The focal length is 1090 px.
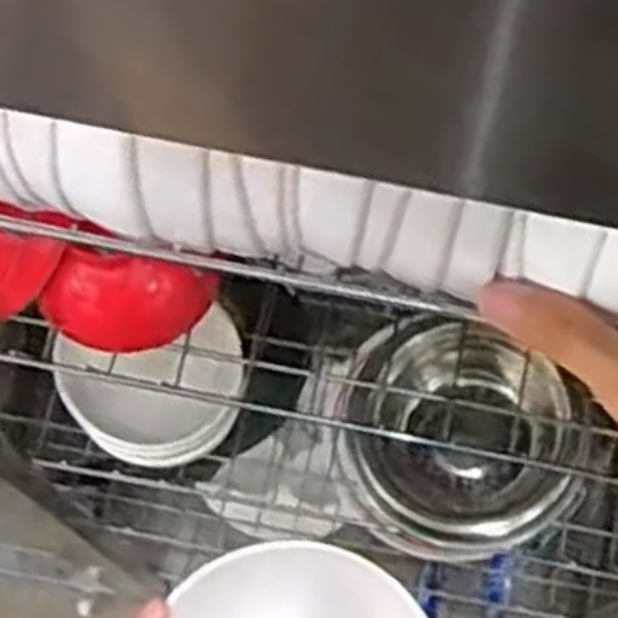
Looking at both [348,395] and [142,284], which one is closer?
[142,284]

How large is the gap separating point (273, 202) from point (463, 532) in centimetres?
46.5

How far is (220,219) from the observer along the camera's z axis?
1.243 feet

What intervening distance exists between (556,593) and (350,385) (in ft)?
2.05

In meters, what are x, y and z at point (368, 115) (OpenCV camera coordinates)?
(0.009, -0.029, 0.169)

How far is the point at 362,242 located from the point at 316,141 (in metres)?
0.20

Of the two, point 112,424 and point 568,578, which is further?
point 568,578

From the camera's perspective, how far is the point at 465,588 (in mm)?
1284

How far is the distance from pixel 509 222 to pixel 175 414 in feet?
1.49

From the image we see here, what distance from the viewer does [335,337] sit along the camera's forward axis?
750 millimetres

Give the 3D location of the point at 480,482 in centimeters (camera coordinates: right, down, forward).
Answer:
(12.7, 12.7, 79.2)

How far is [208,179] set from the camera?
36.8 centimetres

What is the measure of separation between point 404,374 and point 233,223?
0.40 m

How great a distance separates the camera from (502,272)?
1.219 ft

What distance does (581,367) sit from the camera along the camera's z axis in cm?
34.5

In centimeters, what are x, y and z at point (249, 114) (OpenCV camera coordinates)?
(-0.9, -2.9, 16.9)

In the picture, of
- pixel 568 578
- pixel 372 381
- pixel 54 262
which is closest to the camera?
pixel 54 262

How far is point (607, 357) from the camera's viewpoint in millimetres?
346

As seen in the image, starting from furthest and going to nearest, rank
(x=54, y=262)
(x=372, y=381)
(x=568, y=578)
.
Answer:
(x=568, y=578) → (x=372, y=381) → (x=54, y=262)

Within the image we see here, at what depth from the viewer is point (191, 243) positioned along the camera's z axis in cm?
39.1

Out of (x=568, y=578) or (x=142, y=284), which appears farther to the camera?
(x=568, y=578)

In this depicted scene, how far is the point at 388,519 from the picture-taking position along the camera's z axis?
79.5 cm

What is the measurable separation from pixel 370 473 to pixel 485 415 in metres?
0.09
